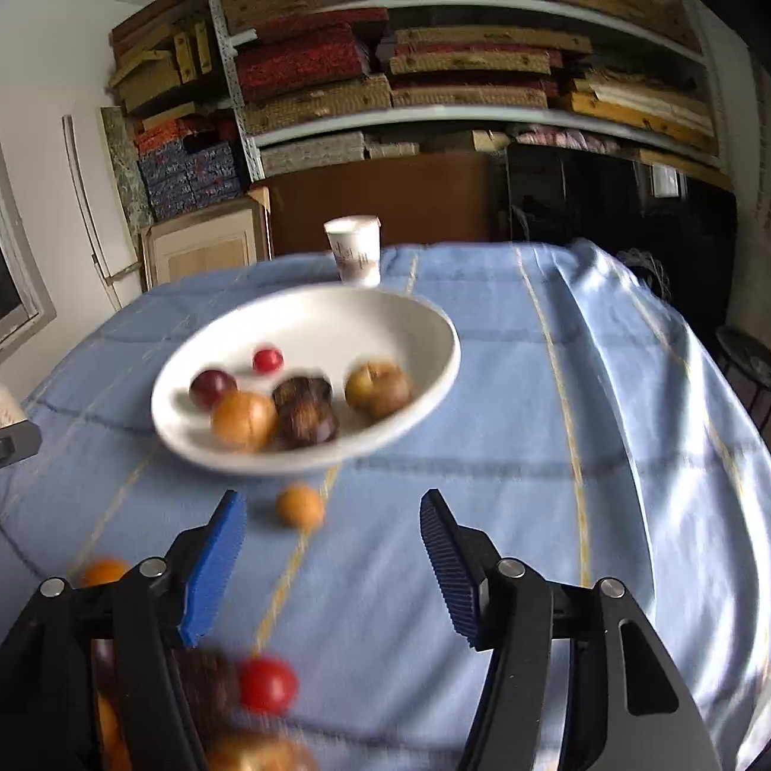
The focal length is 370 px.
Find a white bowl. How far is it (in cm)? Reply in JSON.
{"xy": [427, 350], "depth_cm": 29.5}
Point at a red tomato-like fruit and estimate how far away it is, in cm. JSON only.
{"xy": [268, 684], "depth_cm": 11.7}
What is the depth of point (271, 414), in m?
0.231
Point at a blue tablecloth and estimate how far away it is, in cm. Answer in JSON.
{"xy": [600, 415], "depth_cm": 21.2}
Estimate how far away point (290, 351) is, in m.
0.354
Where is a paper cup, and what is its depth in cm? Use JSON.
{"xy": [354, 248], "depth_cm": 43.5}
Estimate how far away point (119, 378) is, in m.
0.403
